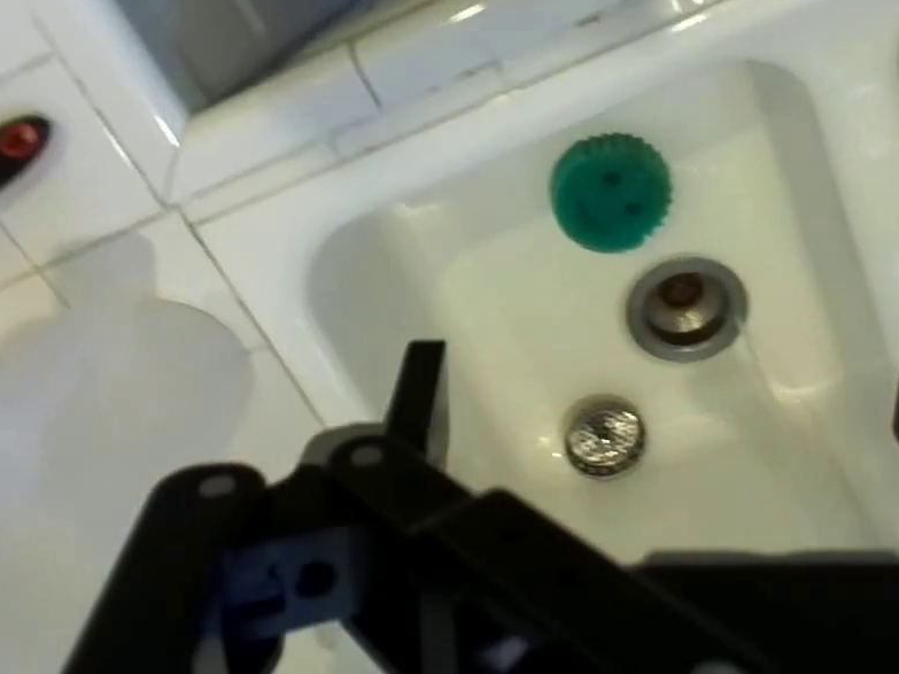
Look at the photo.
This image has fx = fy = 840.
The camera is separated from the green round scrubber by 70 centimetres.
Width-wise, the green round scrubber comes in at 10 centimetres.
